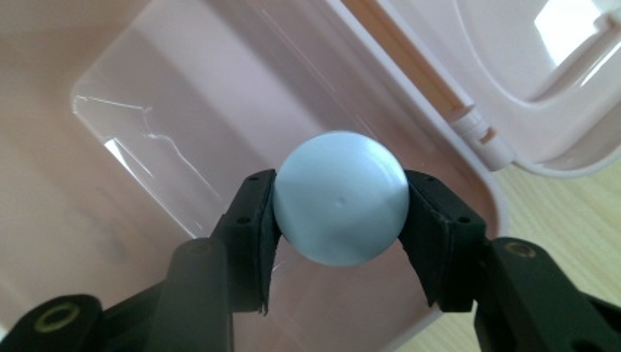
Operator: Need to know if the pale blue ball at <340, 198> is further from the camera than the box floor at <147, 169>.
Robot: no
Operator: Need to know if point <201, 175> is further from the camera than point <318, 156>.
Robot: yes
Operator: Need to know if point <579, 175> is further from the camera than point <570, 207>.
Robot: no
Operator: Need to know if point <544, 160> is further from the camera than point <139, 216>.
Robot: no
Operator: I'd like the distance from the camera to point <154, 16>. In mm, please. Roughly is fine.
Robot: 213 mm
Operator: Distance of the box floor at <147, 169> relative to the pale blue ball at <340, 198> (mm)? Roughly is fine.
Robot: 188 mm
